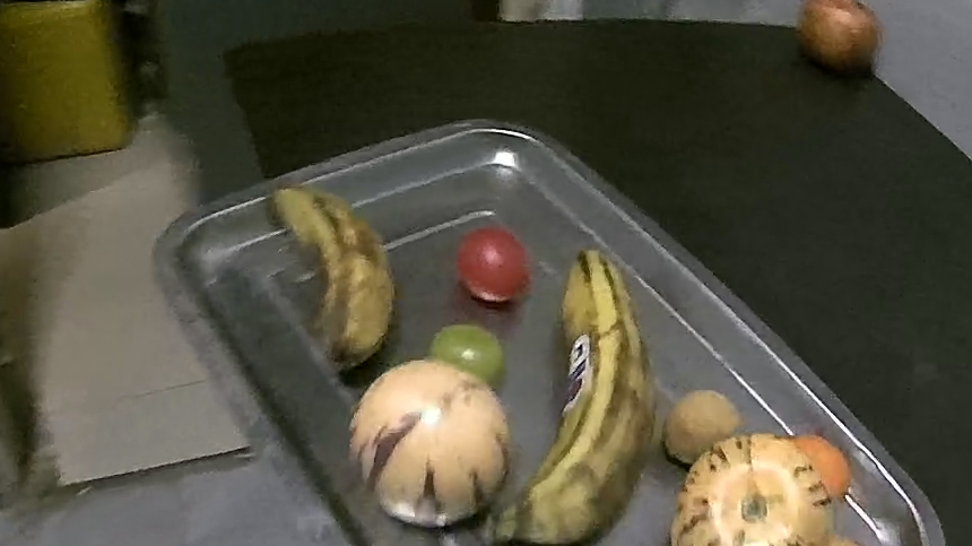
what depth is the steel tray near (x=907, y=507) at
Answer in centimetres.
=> about 26.7 centimetres
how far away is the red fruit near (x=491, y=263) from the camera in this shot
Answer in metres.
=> about 0.337 metres
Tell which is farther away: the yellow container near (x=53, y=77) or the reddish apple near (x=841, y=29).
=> the yellow container
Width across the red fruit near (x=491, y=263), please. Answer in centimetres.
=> about 3.0 centimetres
